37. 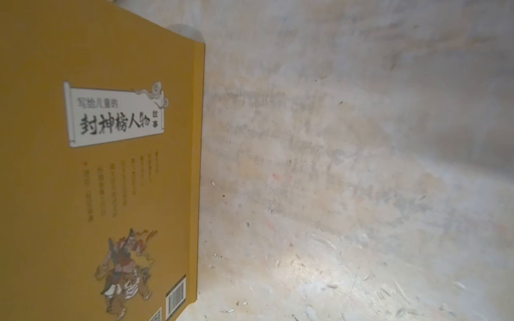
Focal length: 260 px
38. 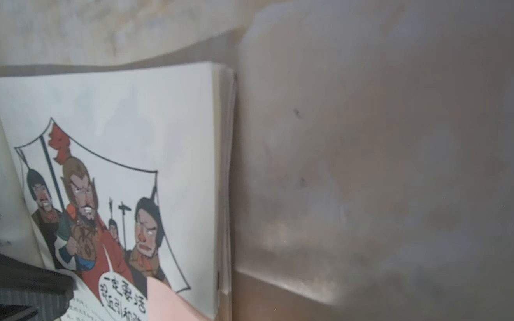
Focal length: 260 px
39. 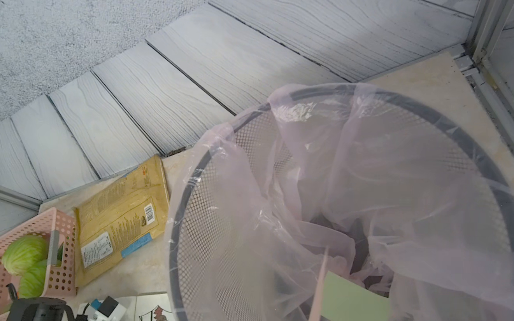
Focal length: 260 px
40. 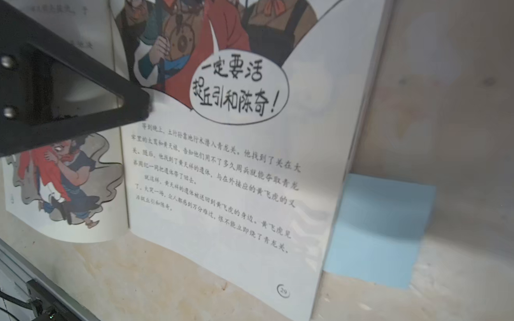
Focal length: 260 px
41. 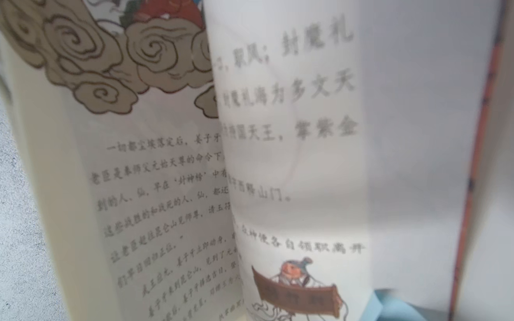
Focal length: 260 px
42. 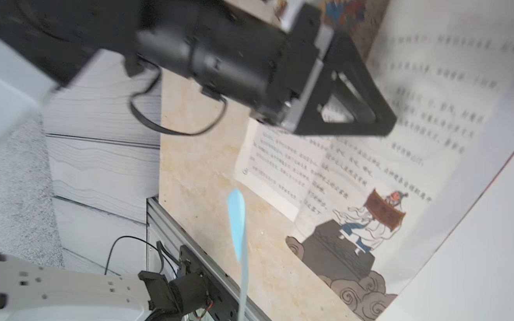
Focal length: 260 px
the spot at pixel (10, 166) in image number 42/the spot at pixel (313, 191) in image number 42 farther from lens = the spot at pixel (10, 166) in image number 42
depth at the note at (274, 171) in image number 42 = 33.1cm
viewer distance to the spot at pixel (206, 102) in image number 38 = 8.7cm
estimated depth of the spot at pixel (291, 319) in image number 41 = 8.7cm
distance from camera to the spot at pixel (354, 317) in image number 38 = 8.5cm
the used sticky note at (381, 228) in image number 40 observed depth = 12.6cm
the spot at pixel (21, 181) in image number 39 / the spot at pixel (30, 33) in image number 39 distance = 46.7cm
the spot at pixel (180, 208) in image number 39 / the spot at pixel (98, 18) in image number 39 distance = 41.5cm
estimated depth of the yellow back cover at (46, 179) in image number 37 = 11.0cm
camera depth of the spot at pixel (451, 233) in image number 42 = 20.6cm
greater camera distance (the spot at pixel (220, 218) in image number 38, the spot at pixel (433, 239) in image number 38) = the spot at pixel (220, 218) in image number 38
